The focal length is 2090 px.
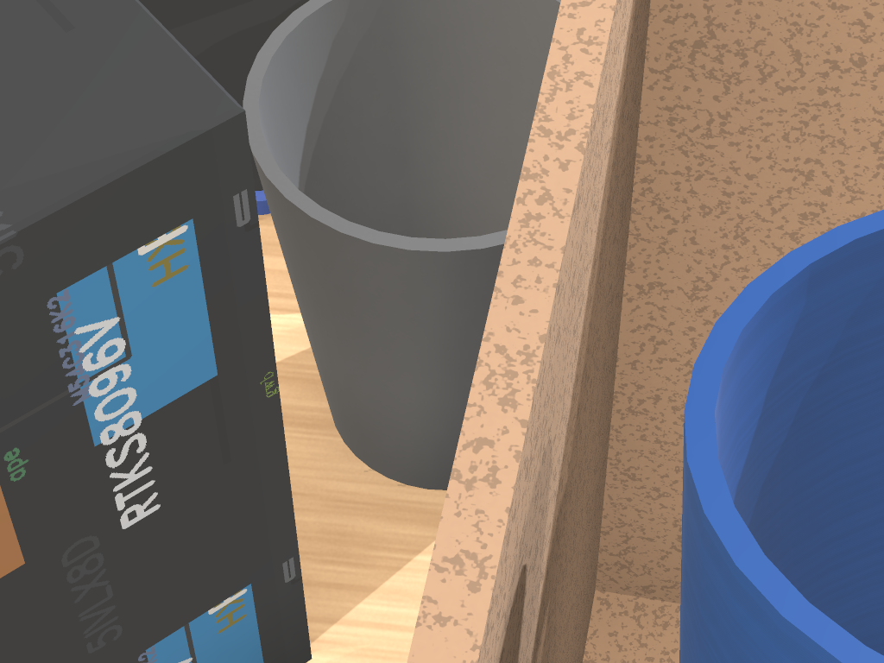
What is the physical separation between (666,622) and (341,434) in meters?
0.083

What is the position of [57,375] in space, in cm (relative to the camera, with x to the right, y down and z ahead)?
(-5.8, 0.7, 31.3)

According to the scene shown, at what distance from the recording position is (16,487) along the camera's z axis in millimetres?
325

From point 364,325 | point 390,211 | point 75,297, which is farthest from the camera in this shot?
point 390,211

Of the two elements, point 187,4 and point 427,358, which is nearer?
point 427,358

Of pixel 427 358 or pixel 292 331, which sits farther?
pixel 292 331

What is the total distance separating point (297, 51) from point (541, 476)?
0.203 meters

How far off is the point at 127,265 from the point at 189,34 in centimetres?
23.3

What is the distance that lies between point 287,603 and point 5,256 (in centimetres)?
13.6

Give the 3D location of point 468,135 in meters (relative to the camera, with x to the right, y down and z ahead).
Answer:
(0.006, -0.042, 0.446)

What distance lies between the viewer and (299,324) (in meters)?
0.482

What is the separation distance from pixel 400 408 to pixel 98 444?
105mm

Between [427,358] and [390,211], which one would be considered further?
[390,211]

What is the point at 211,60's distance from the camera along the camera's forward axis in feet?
1.716

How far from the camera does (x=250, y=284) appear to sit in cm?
32.9

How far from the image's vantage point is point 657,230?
13.47 inches

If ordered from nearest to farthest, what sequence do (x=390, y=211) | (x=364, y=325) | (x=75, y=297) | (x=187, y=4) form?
(x=75, y=297), (x=364, y=325), (x=390, y=211), (x=187, y=4)

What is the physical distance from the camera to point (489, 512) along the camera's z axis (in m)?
0.190

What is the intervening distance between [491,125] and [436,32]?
1.03 inches

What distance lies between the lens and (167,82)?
0.302m

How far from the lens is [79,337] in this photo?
1.018 feet

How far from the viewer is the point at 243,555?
1.256ft

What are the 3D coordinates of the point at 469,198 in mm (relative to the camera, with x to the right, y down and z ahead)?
(6, -29, 458)
